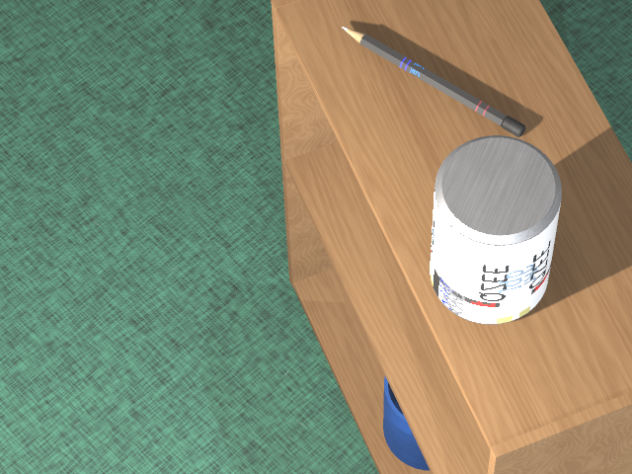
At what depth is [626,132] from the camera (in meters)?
1.857

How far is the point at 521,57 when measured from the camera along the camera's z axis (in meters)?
1.413

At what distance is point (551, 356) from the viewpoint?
1307 millimetres

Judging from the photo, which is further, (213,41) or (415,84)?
(213,41)

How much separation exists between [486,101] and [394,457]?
40.9 cm

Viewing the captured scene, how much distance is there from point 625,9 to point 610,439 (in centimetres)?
68.4

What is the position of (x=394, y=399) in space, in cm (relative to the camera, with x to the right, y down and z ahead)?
(6.3, 13.1, 171.8)

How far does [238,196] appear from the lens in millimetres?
1834

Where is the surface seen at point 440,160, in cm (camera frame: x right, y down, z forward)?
(8.1, -4.9, 137.6)

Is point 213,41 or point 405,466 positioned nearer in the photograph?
point 405,466

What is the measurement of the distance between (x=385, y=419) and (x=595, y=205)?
15.02 inches

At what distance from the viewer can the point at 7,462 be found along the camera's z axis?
1718 millimetres

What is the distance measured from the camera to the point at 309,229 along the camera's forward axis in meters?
1.717

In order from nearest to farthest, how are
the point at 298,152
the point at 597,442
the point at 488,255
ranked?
the point at 488,255
the point at 597,442
the point at 298,152

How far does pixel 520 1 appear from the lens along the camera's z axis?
1435 millimetres

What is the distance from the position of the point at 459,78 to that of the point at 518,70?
1.56 inches

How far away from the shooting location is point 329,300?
177.5 cm

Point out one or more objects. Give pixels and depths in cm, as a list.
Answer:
- can (494, 228): 122.5 cm
